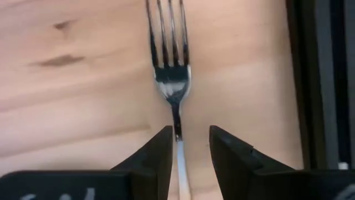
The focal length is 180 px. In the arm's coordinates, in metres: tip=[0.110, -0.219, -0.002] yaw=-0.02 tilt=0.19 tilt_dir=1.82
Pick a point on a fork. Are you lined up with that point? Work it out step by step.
Fork: pixel (170, 72)
Where the gripper would land: (192, 126)
Offset right in the picture ≈ -0.015 m
Offset up in the picture ≈ 0.036 m
Picture right, in the arm's axes = (cos(yaw), sin(yaw)) = (cos(-0.02), sin(-0.02)) = (1.000, -0.020)
Picture up, in the arm's axes = (-sin(yaw), cos(yaw)) = (0.020, 1.000)
Move = offset right × picture right + offset up × picture up = -0.015 × (1.000, -0.020) + 0.036 × (0.020, 1.000) = (-0.014, 0.036) m
Target = tip + move = (0.110, -0.219) + (-0.014, 0.036) = (0.096, -0.183) m
Distance to move = √((-0.014)² + 0.036²) = 0.039 m
Lined up (within 0.02 m)? 0.039 ≥ 0.02, so no
